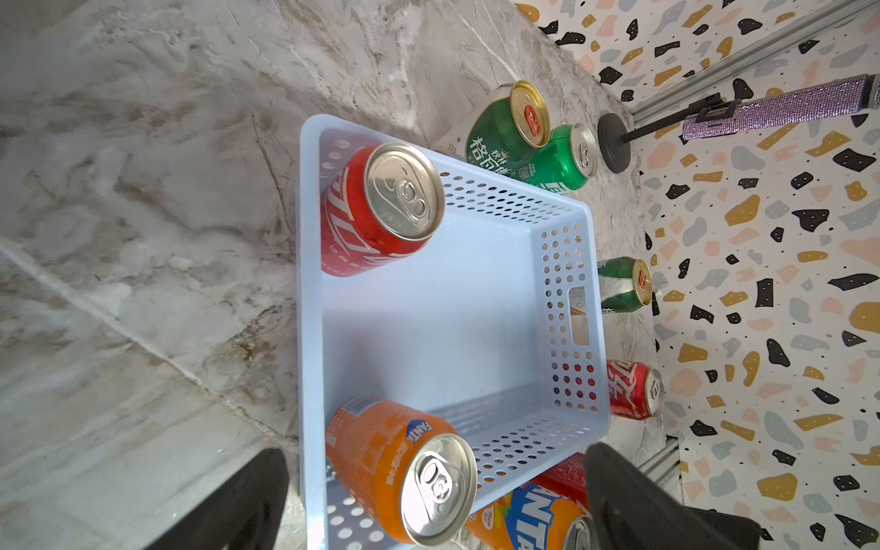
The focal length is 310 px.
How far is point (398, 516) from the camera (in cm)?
15.8
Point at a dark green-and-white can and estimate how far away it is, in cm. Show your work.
Pixel: (624, 273)
Opposite edges: (599, 287), (651, 281)
Span in the image = √((651 − 599)² + (287 − 281)²) = 52 px
True span ≈ 6.6 cm
Depth = focal length × true span / span in the image = 310 × 6.6 / 52 = 39.3 cm
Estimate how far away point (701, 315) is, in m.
0.68
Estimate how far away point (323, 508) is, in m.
0.16
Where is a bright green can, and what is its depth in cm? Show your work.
Pixel: (563, 165)
Opposite edges: (539, 187), (592, 133)
Span in the image = √((592 − 539)² + (187 − 133)²) = 76 px
True span ≈ 7.6 cm
Depth = focal length × true span / span in the image = 310 × 7.6 / 76 = 31.0 cm
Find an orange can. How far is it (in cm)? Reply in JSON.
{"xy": [404, 464], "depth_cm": 16.5}
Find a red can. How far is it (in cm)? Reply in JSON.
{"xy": [383, 205], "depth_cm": 16.9}
